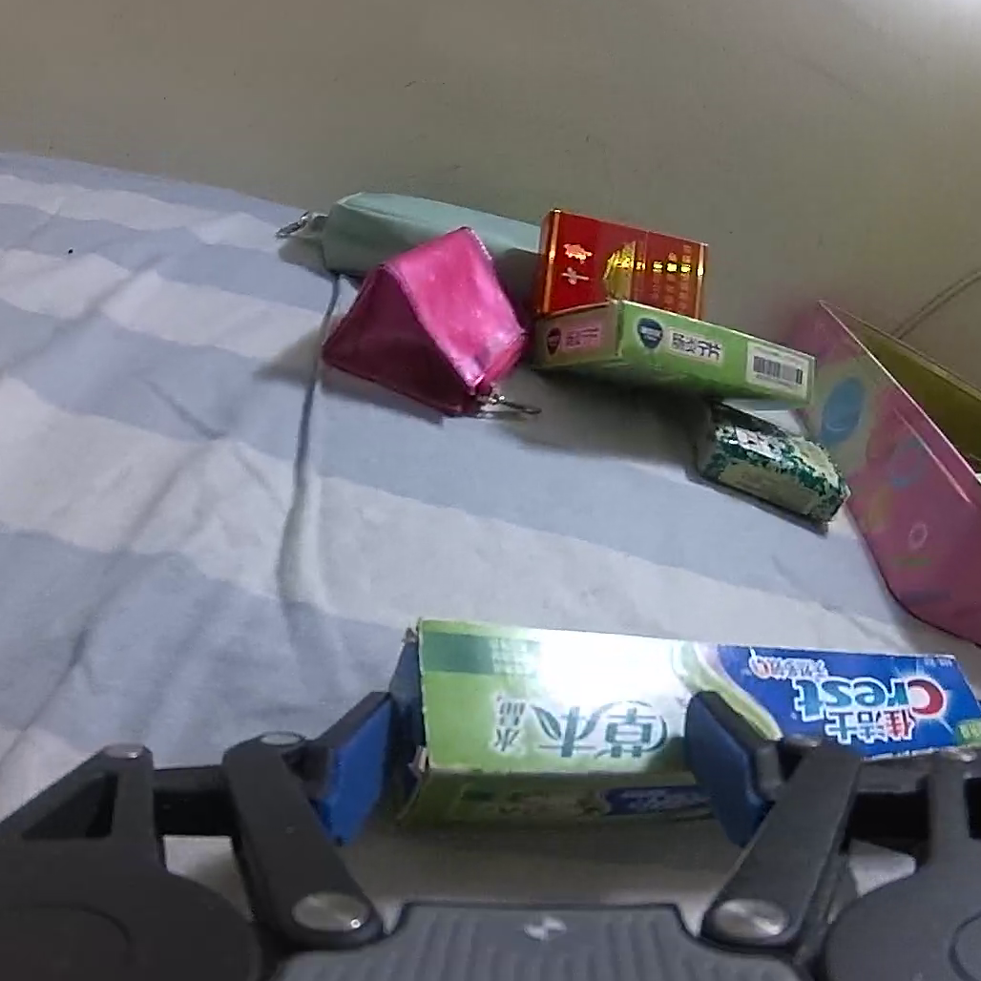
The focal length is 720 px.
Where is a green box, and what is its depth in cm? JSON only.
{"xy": [634, 344], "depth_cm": 29.3}
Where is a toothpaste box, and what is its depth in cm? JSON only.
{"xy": [544, 727], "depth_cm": 13.4}
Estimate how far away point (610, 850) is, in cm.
16.2
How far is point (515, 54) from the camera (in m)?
0.37
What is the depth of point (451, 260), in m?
0.30
